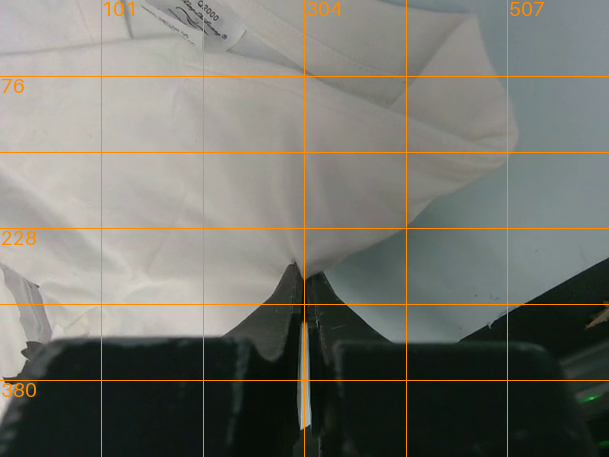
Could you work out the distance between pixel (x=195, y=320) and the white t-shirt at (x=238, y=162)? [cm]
around 10.2 cm

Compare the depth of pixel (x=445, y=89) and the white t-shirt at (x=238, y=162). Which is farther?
the white t-shirt at (x=238, y=162)

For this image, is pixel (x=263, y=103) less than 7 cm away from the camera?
no

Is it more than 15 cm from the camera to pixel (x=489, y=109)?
no

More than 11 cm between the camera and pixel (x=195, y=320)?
yes

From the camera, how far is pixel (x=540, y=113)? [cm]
around 10.6 cm

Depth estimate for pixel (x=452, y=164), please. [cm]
around 11.6 cm

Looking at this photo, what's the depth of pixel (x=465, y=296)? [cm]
around 14.0 cm

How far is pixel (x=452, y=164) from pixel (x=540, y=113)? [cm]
around 2.7 cm

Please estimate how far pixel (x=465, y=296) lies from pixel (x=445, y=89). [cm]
around 7.6 cm

